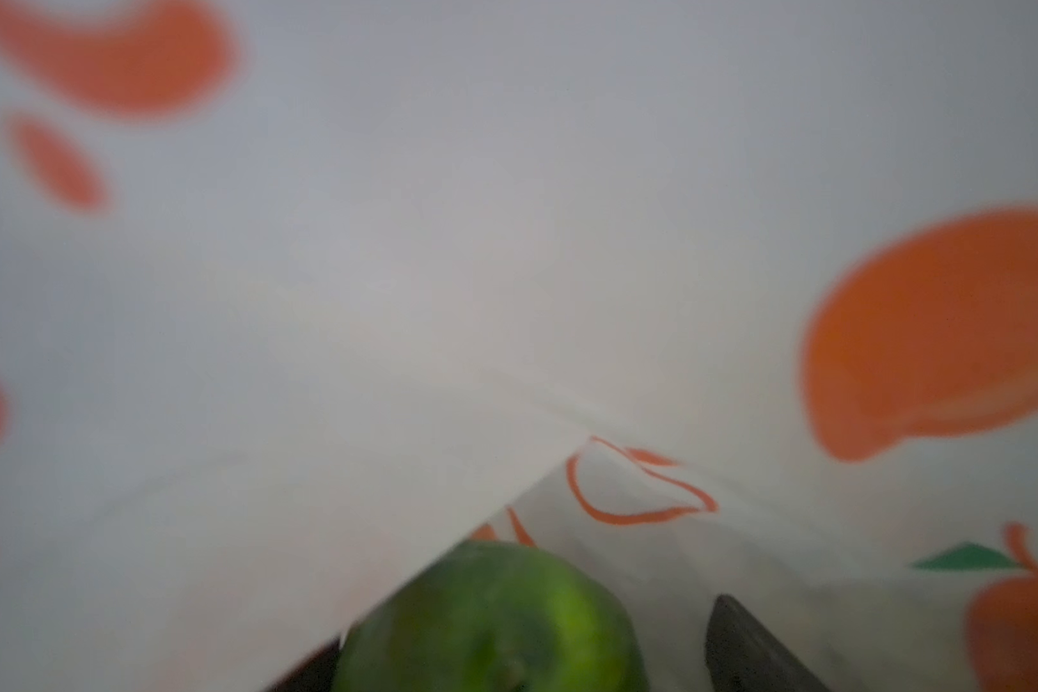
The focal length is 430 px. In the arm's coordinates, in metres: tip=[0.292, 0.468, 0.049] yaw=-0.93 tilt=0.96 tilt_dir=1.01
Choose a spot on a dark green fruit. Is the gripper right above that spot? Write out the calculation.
Dark green fruit: at (491, 658)
Spot straight below the gripper: (520, 619)
Offset right in the picture ≈ 0.005 m, after correcting for the viewing angle (in raw pixels, the point is left of the landing spot)
Offset up in the picture ≈ -0.003 m
Picture right, in the arm's axes = (cos(yaw), sin(yaw)) = (cos(-0.93), sin(-0.93)) = (0.598, -0.802)
Picture up, in the arm's axes = (-sin(yaw), cos(yaw)) = (0.802, 0.598)
Move = offset right * picture right + offset up * picture up = 0.005 * (0.598, -0.802) + (-0.003) * (0.802, 0.598) = (0.001, -0.006) m
Goal = tip + move = (0.292, 0.468) + (0.001, -0.006) = (0.293, 0.462) m
Distance to move = sqrt(0.001^2 + (-0.006)^2) = 0.006 m
Lined up (within 0.02 m)? 0.006 < 0.02, so yes
